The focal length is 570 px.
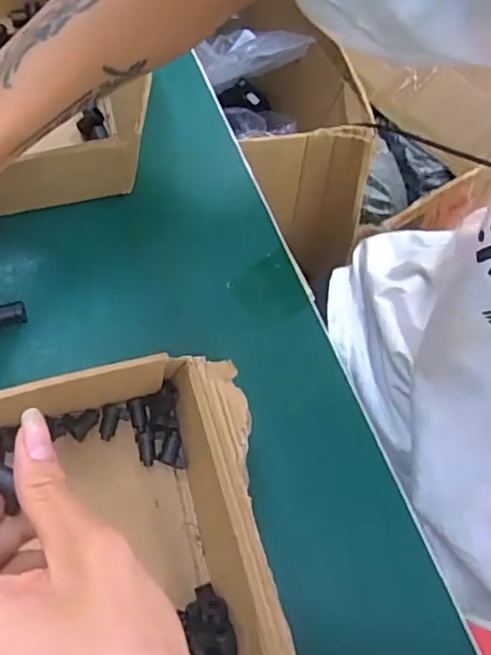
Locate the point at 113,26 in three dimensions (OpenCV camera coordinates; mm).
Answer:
(-68, -155, 266)

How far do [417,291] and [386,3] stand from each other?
0.28 meters

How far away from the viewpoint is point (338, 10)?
11.98 inches

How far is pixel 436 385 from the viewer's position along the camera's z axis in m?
0.43

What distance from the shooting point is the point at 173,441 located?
1.183 feet

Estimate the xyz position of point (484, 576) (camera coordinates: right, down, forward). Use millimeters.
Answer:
(137, 143, 399)

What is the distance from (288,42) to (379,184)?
1.148 ft

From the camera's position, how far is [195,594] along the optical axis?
0.35 meters

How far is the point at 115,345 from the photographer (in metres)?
0.40

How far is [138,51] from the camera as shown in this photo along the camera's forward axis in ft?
0.93

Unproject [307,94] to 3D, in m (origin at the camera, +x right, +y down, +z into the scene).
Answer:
(0.086, -0.350, 0.826)

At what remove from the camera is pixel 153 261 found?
0.41 metres

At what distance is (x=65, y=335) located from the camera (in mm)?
384

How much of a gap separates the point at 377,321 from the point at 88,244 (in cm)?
25.8

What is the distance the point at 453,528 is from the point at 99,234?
30.6 centimetres

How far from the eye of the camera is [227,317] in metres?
0.41
